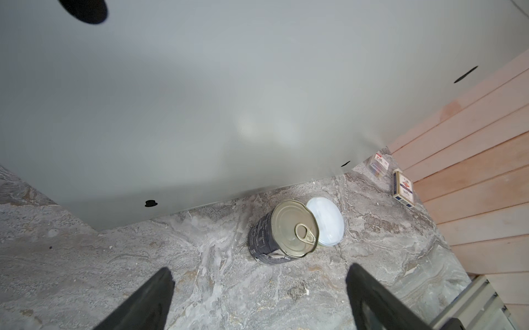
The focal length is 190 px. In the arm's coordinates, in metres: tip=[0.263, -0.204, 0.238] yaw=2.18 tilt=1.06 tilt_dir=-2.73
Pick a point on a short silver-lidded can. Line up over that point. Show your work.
Short silver-lidded can: pixel (283, 235)
Where the gripper would land: (206, 289)
Gap right in the picture ~ 0.079 m
Gap up in the picture ~ 0.054 m
Picture right, in the arm's axes = (cos(yaw), sin(yaw)) = (cos(2.18), sin(2.18)) = (-0.572, 0.820)
Picture up, in the arm's axes = (-sin(yaw), cos(yaw)) = (-0.820, -0.572)
Move = gap right * picture right + gap up * picture up = 0.079 * (-0.572, 0.820) + 0.054 * (-0.820, -0.572) = (-0.089, 0.034) m
Target = tip + move = (0.263, -0.204) + (-0.089, 0.034) = (0.174, -0.170) m
Length of the move = sqrt((-0.089)**2 + 0.034**2) = 0.095 m
Lined up already (within 0.02 m)? 0.095 >= 0.02, so no
